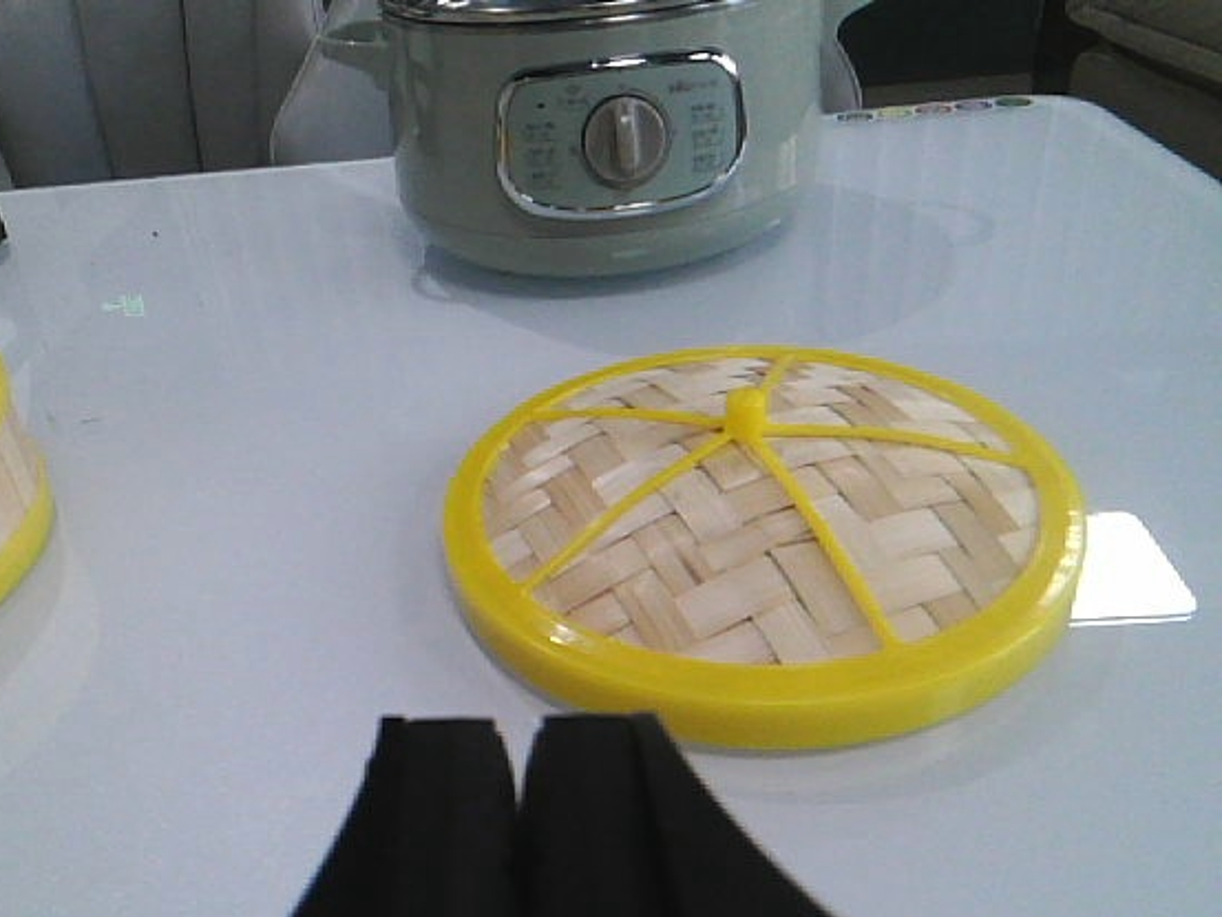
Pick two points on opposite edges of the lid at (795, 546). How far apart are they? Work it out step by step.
Physical size: about 20.5 cm
Endpoints: (447, 546), (1081, 546)
Size in pixels = 1081 - 447 = 634 px
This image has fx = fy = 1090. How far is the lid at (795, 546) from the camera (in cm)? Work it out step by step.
Distance = focal length * physical size / size in pixels = 1090 * 20.5 / 634 = 35.2 cm
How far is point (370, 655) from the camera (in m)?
0.367
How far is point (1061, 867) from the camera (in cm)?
27.4
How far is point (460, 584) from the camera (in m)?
0.368
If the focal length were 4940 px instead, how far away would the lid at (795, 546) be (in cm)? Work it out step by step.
Distance = focal length * physical size / size in pixels = 4940 * 20.5 / 634 = 159.7 cm
